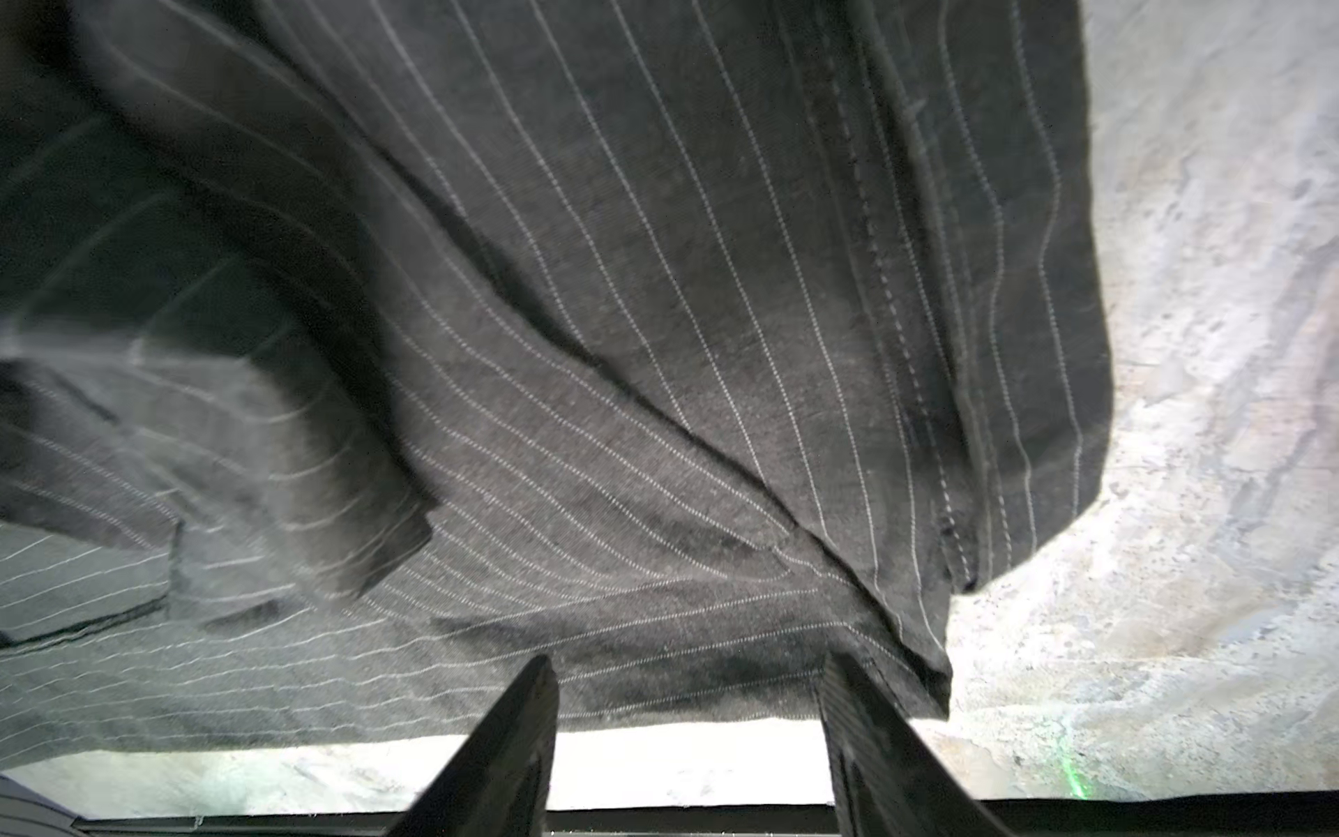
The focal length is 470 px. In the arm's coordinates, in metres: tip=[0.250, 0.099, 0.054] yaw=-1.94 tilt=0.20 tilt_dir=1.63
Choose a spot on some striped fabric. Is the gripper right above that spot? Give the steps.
Striped fabric: pixel (574, 333)
Spot straight below the gripper: (701, 532)
Error right in the image ≈ -0.029 m
Error up in the image ≈ 0.053 m
Image right, in the arm's axes = (cos(yaw), sin(yaw)) = (cos(-1.94), sin(-1.94)) = (-0.361, -0.933)
Image up, in the arm's axes = (-sin(yaw), cos(yaw)) = (0.933, -0.361)
Move = error right * image right + error up * image up = -0.029 * (-0.361, -0.933) + 0.053 * (0.933, -0.361) = (0.060, 0.008) m
New position = tip + move = (0.250, 0.099) + (0.060, 0.008) = (0.310, 0.107) m
Distance to move = sqrt(0.060^2 + 0.008^2) = 0.061 m
Lined up (within 0.02 m)? 0.061 >= 0.02, so no
